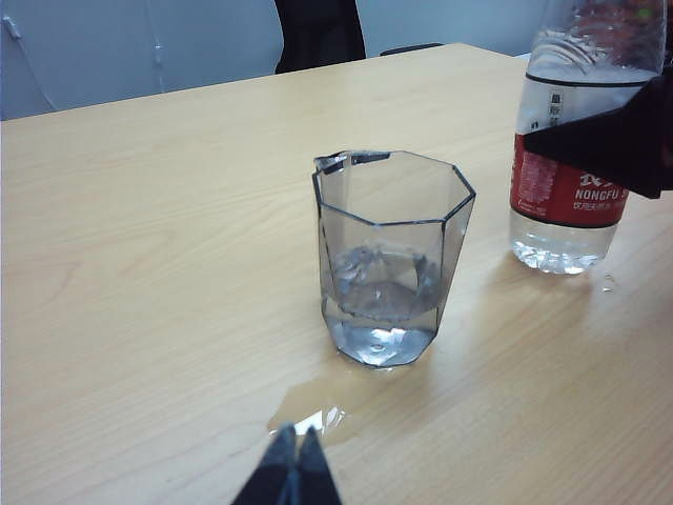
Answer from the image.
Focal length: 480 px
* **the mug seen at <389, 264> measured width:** 7 centimeters
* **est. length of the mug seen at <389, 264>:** 12 centimeters
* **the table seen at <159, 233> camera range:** 39 centimeters
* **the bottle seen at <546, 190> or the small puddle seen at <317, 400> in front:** The small puddle
